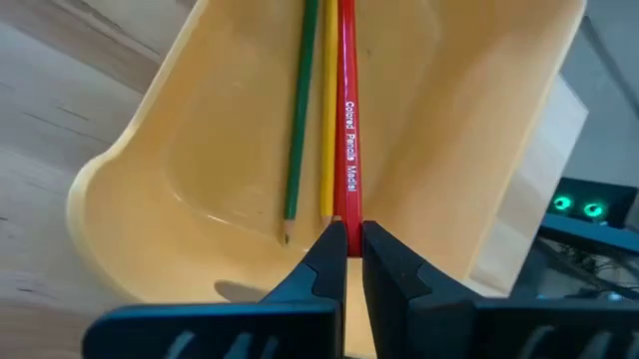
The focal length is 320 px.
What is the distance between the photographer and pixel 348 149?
11.1 cm

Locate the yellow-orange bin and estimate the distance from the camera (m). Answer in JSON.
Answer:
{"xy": [200, 199], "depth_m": 0.164}

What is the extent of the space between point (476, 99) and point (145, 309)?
19.2cm

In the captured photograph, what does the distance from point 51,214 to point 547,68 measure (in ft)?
0.784

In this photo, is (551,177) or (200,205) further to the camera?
(551,177)

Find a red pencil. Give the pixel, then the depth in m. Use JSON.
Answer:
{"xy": [346, 120], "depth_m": 0.114}

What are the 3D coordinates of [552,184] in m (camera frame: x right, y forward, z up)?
(0.221, 0.312, -0.004)

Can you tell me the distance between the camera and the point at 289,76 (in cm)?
17.5

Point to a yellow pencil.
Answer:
[328,111]

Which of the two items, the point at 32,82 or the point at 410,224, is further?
the point at 410,224

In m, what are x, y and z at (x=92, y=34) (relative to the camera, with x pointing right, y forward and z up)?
(-0.098, 0.135, 0.062)

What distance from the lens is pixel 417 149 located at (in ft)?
0.661

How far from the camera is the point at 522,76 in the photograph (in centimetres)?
16.7

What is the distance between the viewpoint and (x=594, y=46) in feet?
5.529

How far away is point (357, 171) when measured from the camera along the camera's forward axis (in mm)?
109

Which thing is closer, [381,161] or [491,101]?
[491,101]

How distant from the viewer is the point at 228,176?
168 mm

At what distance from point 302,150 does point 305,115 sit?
0.064 feet

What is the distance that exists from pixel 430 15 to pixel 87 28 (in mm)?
188

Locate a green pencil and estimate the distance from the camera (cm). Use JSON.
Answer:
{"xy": [300, 111], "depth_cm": 18.0}

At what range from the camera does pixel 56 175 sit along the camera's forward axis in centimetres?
13.6
